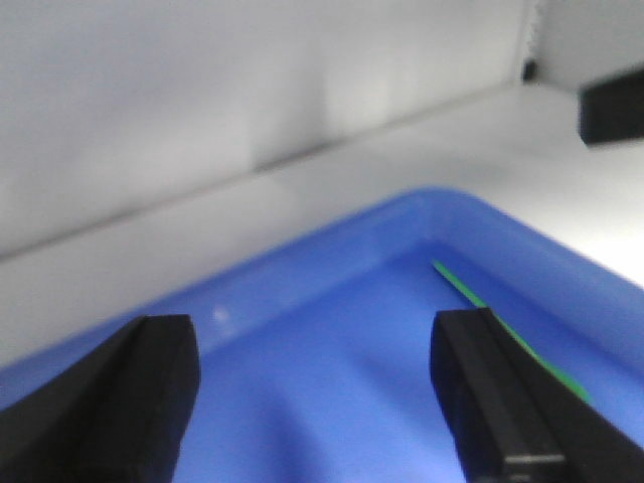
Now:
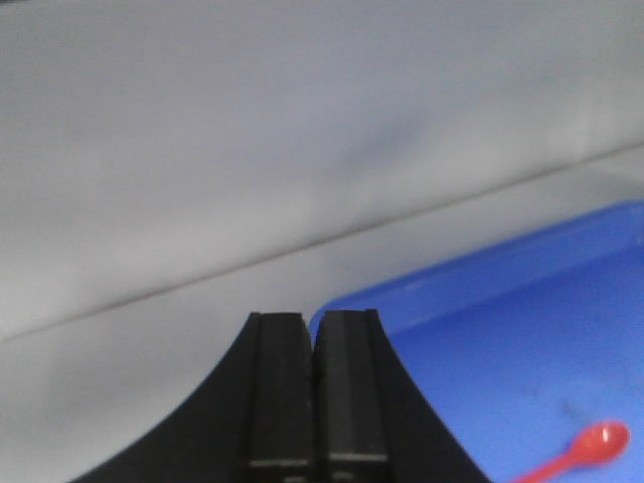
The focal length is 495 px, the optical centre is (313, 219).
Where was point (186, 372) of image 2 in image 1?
out of view
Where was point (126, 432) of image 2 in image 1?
out of view
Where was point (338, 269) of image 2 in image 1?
[37, 282]
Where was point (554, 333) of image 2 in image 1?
[302, 376]
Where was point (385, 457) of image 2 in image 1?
on the gripper
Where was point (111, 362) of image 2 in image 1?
out of view
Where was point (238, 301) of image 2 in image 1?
out of view
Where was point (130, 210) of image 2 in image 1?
out of view
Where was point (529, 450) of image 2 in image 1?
out of view
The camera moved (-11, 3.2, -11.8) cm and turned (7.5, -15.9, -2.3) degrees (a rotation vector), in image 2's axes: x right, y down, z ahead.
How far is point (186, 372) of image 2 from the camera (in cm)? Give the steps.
Match in image 1: out of view, so can't triangulate
Estimated depth ≈ 37.7 cm
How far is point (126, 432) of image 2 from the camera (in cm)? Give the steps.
Match in image 1: out of view, so can't triangulate
Estimated depth ≈ 33.5 cm
